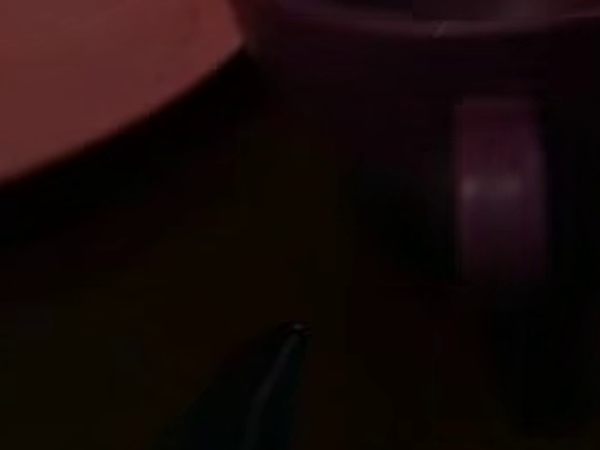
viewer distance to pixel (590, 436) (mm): 134
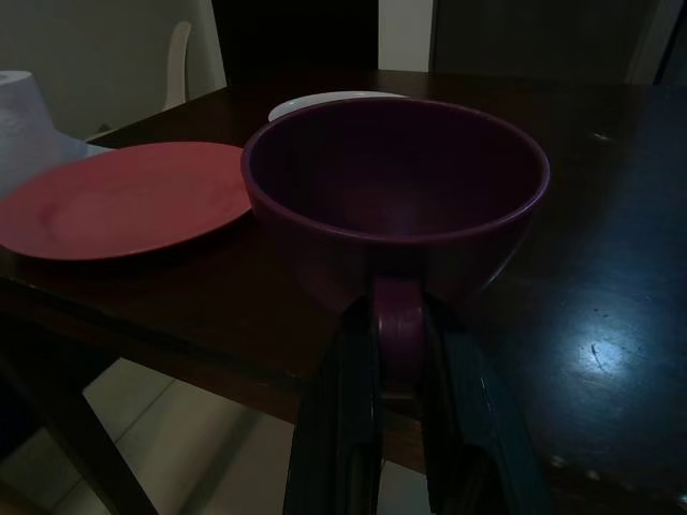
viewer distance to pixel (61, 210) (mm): 368
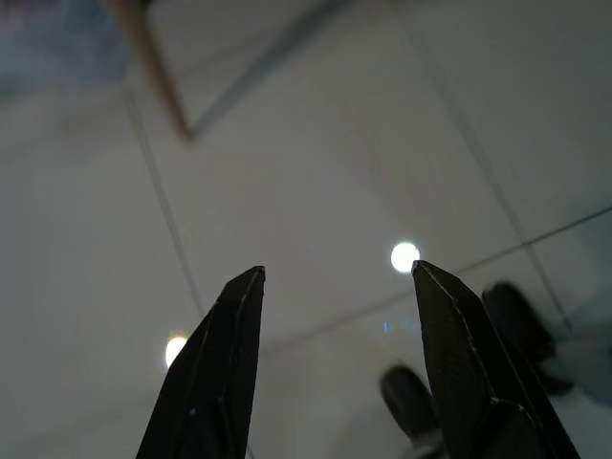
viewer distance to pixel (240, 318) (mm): 85
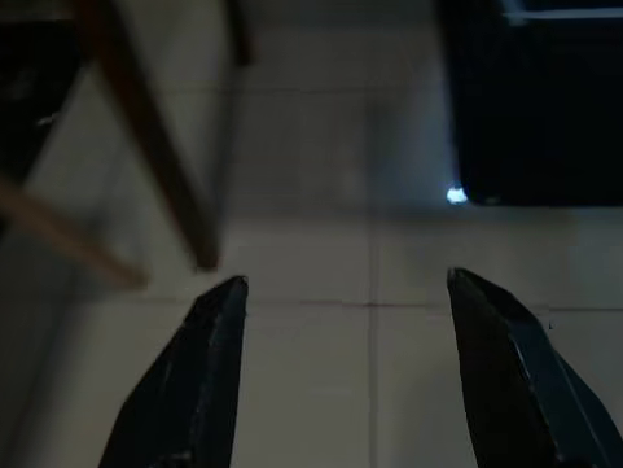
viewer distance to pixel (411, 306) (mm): 881
